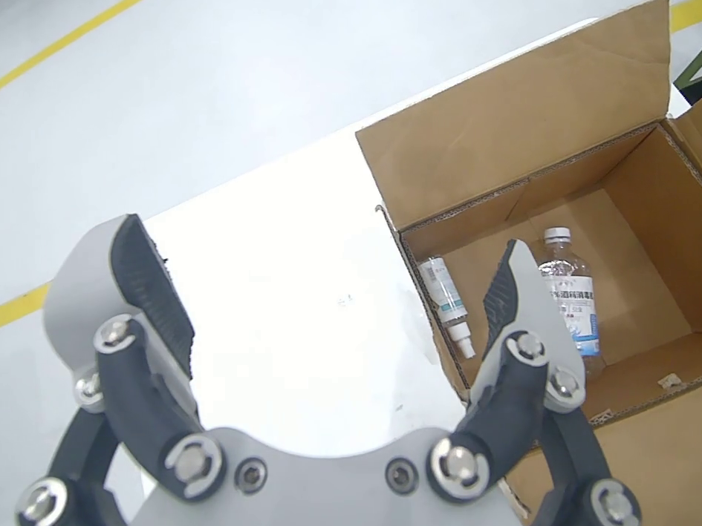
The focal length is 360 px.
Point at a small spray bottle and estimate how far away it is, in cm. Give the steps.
Pixel: (434, 272)
Edge pixels: (427, 259), (472, 357)
Size in the image = √((472 − 427)² + (357 − 259)²) = 108 px
Actual size ≈ 13.8 cm
Depth = focal length × actual size / size in the image = 360 × 13.8 / 108 = 46.0 cm
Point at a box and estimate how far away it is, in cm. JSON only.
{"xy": [691, 218], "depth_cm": 35.8}
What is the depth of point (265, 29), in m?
1.57
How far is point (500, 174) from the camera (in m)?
0.37
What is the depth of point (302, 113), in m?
1.40
